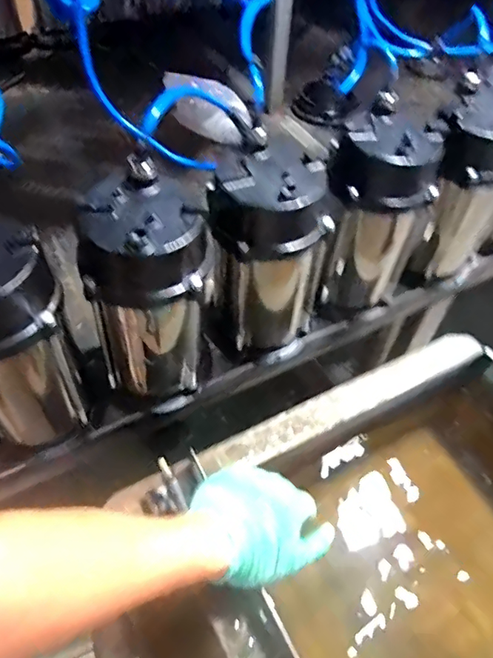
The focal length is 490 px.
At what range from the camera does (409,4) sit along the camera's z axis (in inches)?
49.68

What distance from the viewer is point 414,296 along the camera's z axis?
73.3 centimetres

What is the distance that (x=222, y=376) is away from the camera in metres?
0.630

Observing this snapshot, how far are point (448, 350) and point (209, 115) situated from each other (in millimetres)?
620

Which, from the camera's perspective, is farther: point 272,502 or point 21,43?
point 21,43

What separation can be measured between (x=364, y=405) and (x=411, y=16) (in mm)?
1140

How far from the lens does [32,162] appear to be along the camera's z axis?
0.961 meters

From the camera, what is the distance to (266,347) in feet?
2.068

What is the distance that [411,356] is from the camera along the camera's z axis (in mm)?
665

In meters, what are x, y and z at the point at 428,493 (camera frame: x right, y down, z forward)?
(0.276, 0.249, 0.747)

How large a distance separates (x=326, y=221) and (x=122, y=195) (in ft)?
0.670

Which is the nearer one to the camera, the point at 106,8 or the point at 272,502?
the point at 272,502

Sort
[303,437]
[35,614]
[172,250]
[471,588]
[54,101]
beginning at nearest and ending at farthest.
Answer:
[35,614], [172,250], [303,437], [471,588], [54,101]

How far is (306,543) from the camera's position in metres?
0.456

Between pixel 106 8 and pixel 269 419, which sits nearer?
pixel 269 419

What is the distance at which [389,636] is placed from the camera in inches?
24.20

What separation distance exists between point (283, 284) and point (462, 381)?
30.8cm

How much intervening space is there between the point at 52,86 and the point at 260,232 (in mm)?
818

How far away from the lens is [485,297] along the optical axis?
2.003 meters

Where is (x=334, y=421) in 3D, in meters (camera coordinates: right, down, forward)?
(0.107, 0.113, 0.601)

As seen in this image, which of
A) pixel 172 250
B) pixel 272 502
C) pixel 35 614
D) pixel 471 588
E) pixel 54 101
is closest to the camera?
pixel 35 614

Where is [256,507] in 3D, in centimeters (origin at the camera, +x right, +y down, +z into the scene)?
(0.9, 16.4, 45.3)

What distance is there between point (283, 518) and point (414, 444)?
37.9 cm
